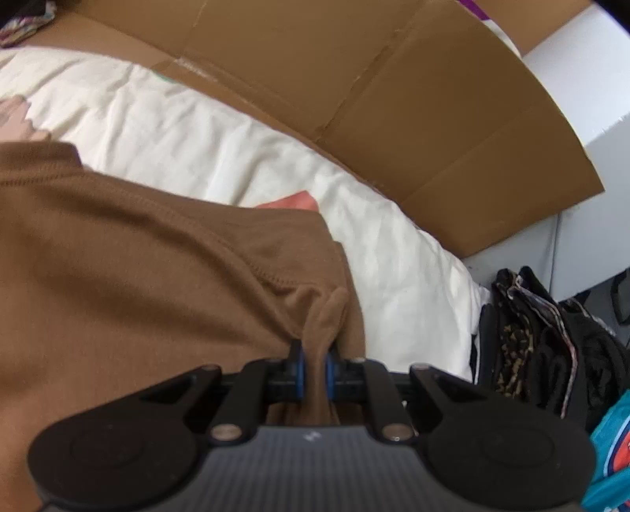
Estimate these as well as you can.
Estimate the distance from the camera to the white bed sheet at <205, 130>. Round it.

~0.20 metres

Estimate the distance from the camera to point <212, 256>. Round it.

~0.14 metres

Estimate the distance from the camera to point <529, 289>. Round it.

~0.22 metres

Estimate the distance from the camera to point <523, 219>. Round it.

~0.23 metres

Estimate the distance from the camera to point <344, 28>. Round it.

~0.18 metres

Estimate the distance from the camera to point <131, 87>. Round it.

~0.18 metres

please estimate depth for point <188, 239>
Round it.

~0.13 metres

